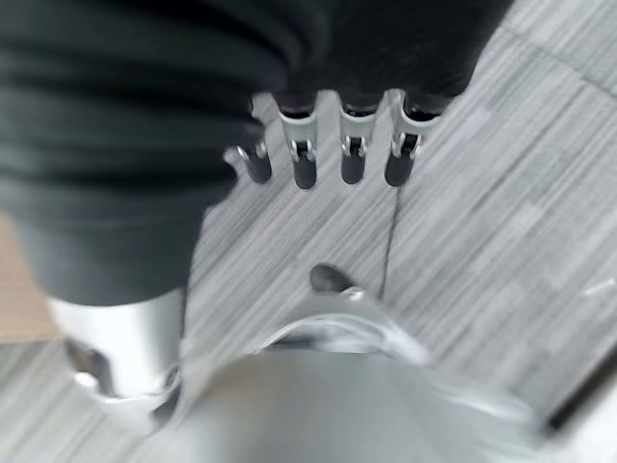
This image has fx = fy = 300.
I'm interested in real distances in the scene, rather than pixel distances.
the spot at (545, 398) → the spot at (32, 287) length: 94.8 centimeters
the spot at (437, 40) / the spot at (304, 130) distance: 8.9 centimeters
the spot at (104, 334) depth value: 6.7 centimeters
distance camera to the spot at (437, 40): 6.9 centimeters
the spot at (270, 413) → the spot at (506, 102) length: 75.8 centimeters
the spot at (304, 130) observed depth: 15.3 centimeters
